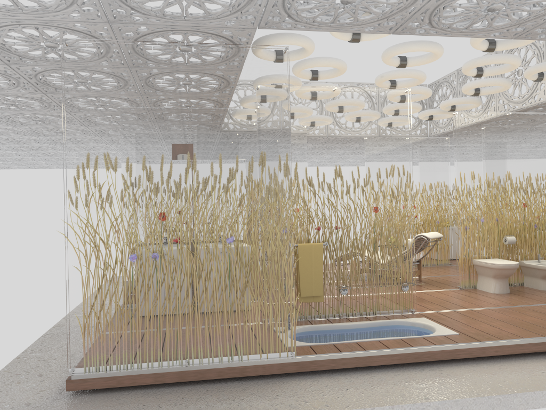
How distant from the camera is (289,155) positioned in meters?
3.95

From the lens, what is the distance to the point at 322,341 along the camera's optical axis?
4.58 m

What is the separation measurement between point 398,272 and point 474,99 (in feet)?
14.3

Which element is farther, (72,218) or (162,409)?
(72,218)

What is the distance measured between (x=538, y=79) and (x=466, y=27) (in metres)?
3.37

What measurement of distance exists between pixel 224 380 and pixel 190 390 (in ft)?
1.03

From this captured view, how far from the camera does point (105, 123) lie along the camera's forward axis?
3.70 m

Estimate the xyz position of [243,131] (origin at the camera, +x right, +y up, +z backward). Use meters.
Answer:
(-0.24, 0.61, -3.88)

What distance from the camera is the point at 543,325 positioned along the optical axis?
15.8 ft

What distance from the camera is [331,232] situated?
5.29 m

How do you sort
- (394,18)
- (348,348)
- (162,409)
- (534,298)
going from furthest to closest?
(534,298) > (348,348) > (394,18) > (162,409)

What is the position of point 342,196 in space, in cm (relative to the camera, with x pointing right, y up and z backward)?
(78, 9, -532)

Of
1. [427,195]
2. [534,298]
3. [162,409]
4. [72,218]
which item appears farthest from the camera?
[427,195]

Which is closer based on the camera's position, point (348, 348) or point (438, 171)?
point (348, 348)

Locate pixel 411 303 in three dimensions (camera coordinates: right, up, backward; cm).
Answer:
(160, -113, -545)

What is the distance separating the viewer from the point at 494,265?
6476mm

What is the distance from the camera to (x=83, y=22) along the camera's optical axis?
383cm

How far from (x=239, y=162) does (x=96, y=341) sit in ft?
5.89

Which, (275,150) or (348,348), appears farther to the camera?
(348,348)

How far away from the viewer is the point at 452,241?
1056cm

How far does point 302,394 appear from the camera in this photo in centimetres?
360

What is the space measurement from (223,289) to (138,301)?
0.68 meters

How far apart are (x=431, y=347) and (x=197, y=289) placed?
2.11m
